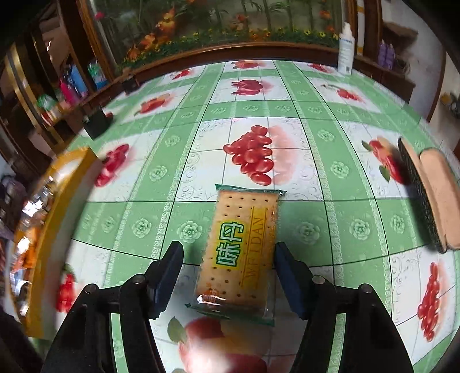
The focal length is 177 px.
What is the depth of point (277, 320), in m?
0.10
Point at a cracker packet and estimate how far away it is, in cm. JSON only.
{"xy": [240, 250], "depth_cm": 11.4}
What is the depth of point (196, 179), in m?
0.18
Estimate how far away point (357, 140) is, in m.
0.18
